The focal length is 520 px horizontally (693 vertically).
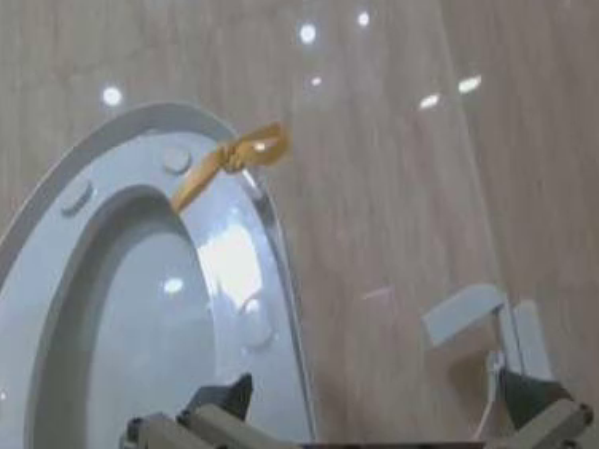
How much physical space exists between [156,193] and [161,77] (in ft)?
1.241

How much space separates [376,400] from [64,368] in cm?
44.8

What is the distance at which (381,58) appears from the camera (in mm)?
909

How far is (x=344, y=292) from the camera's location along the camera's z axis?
857 mm

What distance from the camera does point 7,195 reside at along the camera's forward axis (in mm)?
985

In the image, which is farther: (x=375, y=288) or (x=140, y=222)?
(x=375, y=288)

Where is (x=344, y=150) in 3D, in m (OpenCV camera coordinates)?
(0.082, -0.096, 0.895)

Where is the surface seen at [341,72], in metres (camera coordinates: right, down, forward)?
(0.079, -0.202, 0.919)

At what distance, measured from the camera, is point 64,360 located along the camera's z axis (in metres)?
0.618

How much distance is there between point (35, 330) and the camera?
1.999 feet

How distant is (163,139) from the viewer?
675 millimetres

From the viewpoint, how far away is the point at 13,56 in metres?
1.032

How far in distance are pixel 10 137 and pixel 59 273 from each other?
0.474 meters

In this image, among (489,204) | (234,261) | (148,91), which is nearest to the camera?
(234,261)

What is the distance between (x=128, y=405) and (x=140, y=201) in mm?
183

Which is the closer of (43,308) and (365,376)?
(43,308)

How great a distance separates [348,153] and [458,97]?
20.2 cm

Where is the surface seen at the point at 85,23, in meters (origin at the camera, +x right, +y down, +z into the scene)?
(-0.395, -0.282, 1.019)

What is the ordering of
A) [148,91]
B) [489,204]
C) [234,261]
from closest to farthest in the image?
[234,261], [489,204], [148,91]

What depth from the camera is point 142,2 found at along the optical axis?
3.303 ft

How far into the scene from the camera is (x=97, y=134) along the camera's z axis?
719 millimetres

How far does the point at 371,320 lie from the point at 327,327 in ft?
0.243

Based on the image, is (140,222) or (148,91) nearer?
(140,222)
